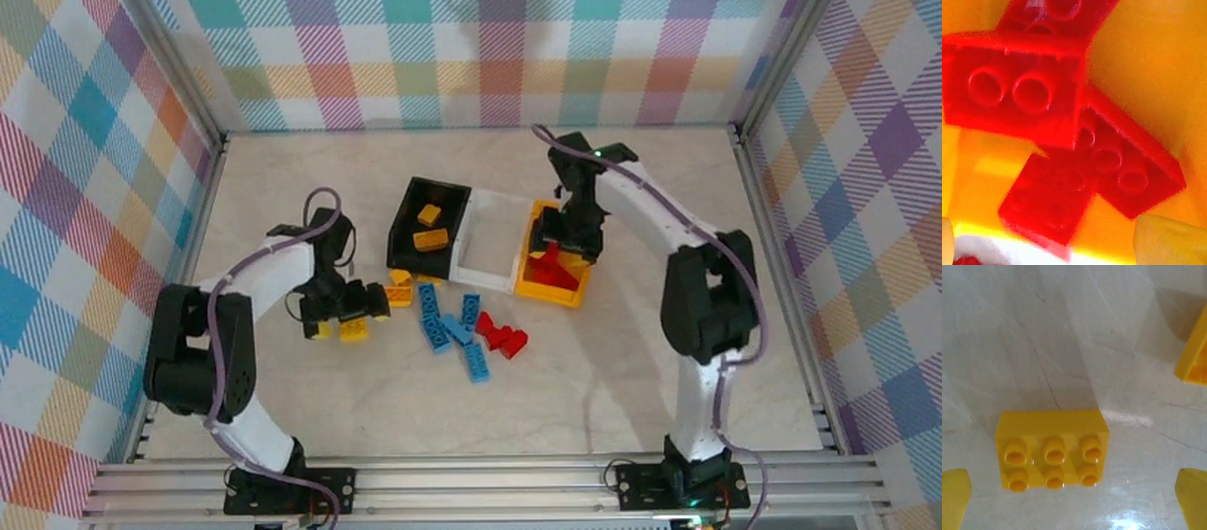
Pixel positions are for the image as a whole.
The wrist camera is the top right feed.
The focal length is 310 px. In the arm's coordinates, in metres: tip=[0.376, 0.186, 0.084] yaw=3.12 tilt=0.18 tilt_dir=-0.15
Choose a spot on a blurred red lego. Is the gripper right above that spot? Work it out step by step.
Blurred red lego: pixel (1049, 196)
Spot straight below the gripper: (1058, 161)
Offset right in the picture ≈ -0.002 m
Offset up in the picture ≈ -0.008 m
Picture right, in the arm's axes = (cos(yaw), sin(yaw)) = (cos(3.12), sin(3.12)) = (-1.000, 0.022)
Picture up, in the arm's axes = (-sin(yaw), cos(yaw)) = (-0.022, -1.000)
Move = offset right * picture right + offset up * picture up = -0.002 * (-1.000, 0.022) + (-0.008) * (-0.022, -1.000) = (0.002, 0.008) m
New position = tip + move = (0.376, 0.186) + (0.002, 0.008) = (0.378, 0.194) m
Length of the move = sqrt(0.002^2 + 0.008^2) = 0.008 m
Lined up (within 0.02 m)? 0.008 < 0.02, so yes
